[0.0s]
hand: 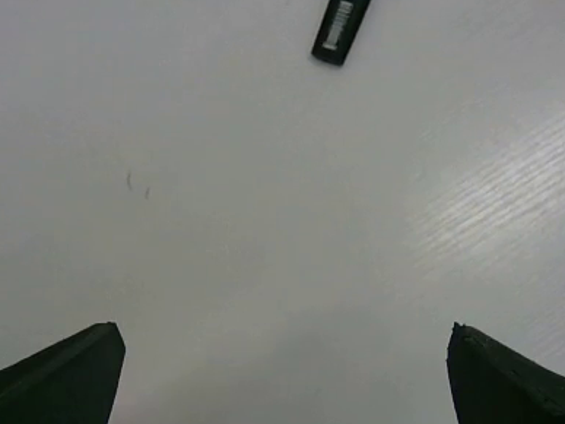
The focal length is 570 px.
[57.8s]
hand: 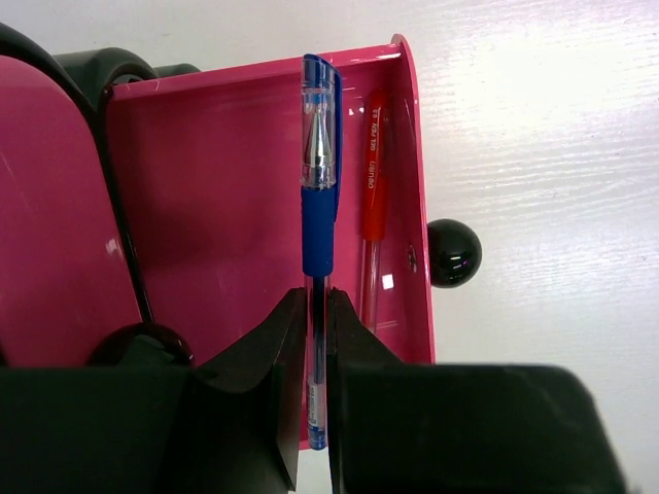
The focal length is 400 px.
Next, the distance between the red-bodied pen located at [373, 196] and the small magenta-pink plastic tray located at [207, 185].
around 73 millimeters
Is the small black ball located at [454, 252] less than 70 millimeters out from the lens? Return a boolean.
false
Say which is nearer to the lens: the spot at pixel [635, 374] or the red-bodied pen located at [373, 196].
the red-bodied pen located at [373, 196]
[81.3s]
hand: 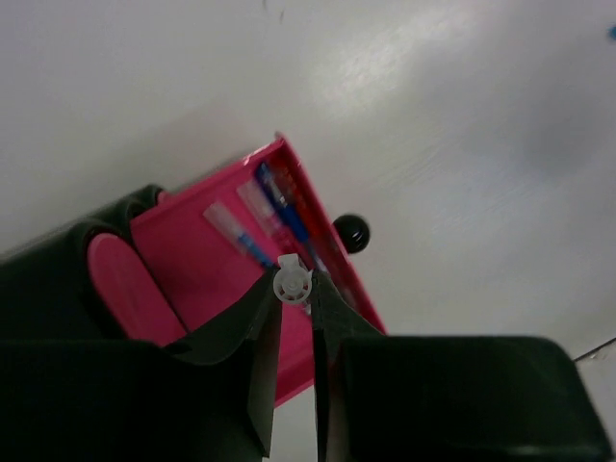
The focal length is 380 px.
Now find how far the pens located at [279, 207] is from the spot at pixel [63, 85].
around 200 millimeters
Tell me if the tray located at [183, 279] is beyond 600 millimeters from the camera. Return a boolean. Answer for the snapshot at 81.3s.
false
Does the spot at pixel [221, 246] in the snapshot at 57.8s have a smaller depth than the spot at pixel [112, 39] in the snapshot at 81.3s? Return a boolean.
true
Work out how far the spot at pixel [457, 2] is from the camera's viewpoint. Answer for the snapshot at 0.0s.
around 390 millimeters
